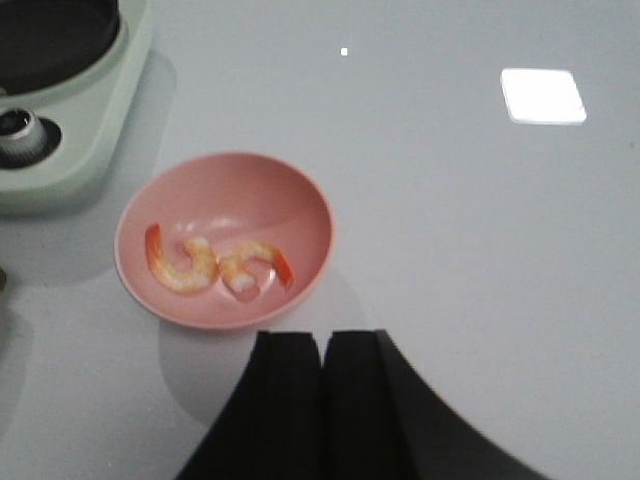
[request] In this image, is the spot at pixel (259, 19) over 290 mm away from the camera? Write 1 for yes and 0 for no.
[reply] 1
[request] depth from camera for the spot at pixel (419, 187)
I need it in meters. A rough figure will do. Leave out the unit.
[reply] 0.42
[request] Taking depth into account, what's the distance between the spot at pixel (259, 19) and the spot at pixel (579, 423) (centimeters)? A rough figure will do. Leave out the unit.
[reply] 46
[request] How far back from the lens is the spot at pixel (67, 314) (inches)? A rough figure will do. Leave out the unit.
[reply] 14
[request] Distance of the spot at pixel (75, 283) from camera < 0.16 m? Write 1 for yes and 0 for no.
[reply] 0
